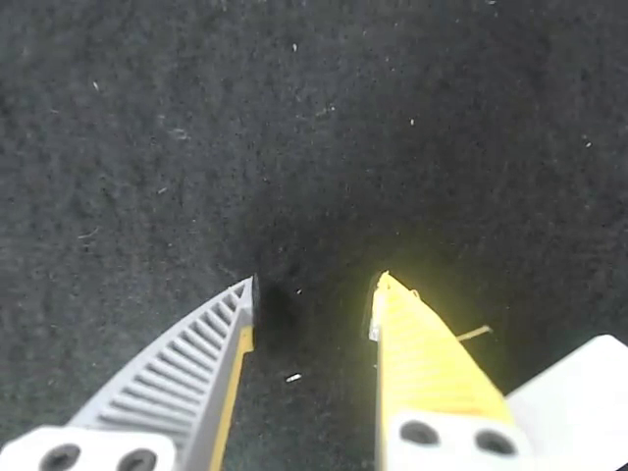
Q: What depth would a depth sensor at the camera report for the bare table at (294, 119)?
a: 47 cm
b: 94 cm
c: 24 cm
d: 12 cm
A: d: 12 cm
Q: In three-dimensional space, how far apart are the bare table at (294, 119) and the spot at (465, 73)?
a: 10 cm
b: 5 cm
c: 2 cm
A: b: 5 cm
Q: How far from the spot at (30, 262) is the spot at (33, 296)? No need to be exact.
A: 1 cm
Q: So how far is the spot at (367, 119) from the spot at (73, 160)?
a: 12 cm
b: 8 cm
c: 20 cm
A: b: 8 cm
